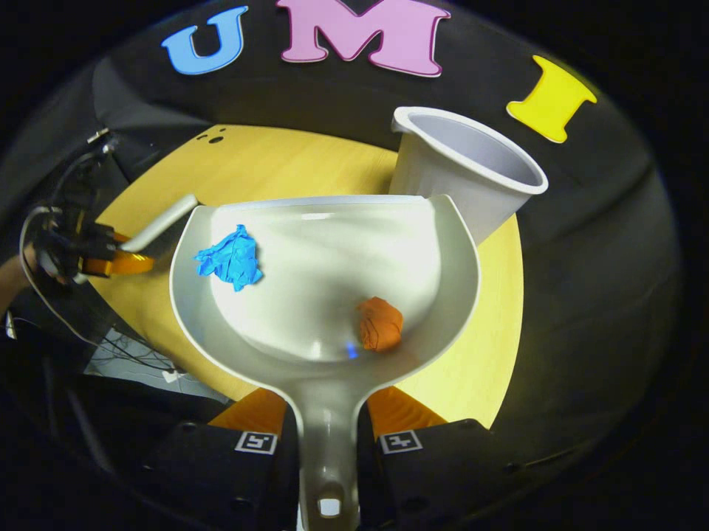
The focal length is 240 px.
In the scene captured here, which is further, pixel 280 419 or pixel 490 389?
pixel 490 389

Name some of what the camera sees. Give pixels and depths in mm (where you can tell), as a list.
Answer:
- grey dustpan (326,276): 165 mm
- crumpled blue scrap (230,256): 158 mm
- white ribbed garbage bin (469,172)
- orange scrap (379,324): 147 mm

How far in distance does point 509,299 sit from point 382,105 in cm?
35.2

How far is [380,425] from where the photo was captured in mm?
78

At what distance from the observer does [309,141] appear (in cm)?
34.5

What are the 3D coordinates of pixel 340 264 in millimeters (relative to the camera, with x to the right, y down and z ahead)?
(-10, -1, 168)

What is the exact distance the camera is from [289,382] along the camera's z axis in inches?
4.39

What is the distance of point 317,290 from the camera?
16.1cm

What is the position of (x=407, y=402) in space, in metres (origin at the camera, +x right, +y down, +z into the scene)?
(0.029, 0.076, 0.097)

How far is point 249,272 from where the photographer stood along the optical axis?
0.516 feet

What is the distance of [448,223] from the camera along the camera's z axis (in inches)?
6.64

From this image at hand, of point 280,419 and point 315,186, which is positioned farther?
point 315,186

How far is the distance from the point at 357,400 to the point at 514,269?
27.1 cm

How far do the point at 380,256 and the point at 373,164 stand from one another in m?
0.221

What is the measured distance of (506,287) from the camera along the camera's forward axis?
243mm

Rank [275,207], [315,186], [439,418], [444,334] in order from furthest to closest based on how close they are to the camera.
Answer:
[315,186] → [275,207] → [444,334] → [439,418]

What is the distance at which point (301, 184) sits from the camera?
0.286 metres

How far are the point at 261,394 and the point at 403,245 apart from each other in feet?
0.483
